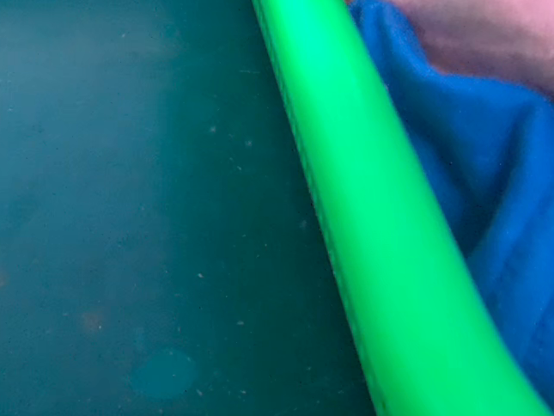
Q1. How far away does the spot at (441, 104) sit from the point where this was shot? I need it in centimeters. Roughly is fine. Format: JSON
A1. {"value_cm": 13}

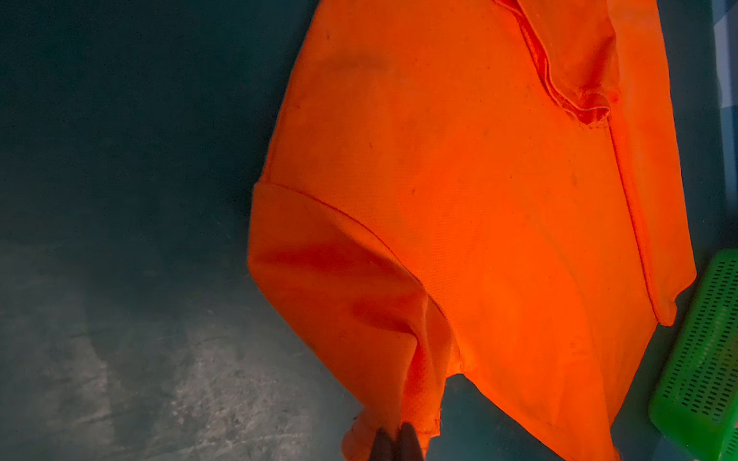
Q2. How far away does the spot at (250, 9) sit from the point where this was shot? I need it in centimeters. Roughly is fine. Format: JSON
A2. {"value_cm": 14}

